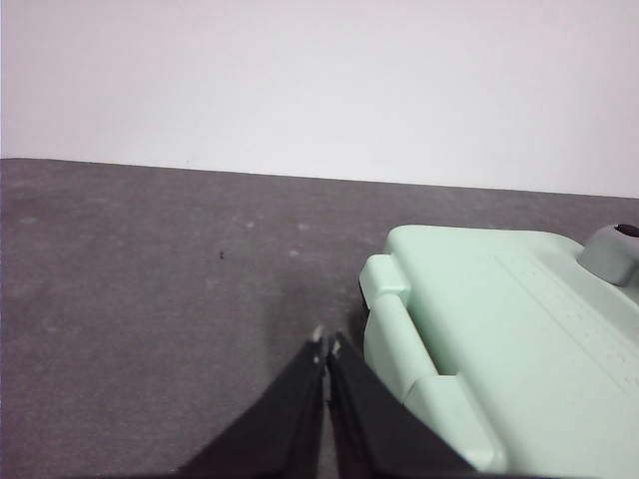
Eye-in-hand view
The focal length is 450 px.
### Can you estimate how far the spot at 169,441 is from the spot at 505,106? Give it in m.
0.692 m

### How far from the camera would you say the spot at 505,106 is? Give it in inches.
I'd say 29.0 in.

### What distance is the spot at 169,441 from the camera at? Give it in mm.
Estimated at 264 mm.

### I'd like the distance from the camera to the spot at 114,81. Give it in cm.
Approximately 63.9 cm.

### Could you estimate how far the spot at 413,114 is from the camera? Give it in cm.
72.2 cm.

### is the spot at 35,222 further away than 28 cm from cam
Yes

